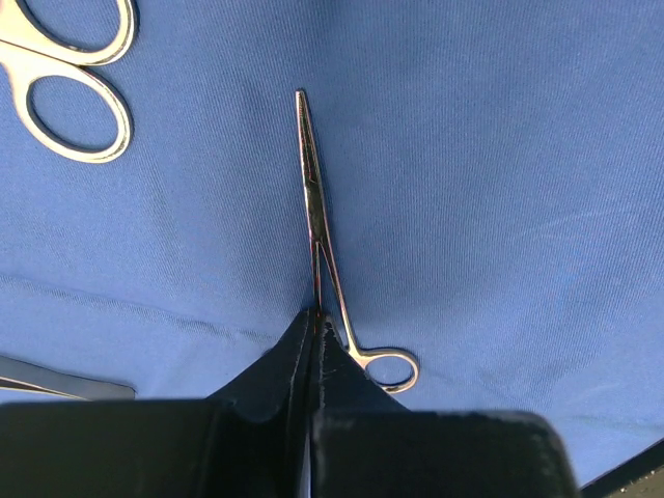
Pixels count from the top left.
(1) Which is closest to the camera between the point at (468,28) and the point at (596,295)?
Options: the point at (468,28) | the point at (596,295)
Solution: the point at (468,28)
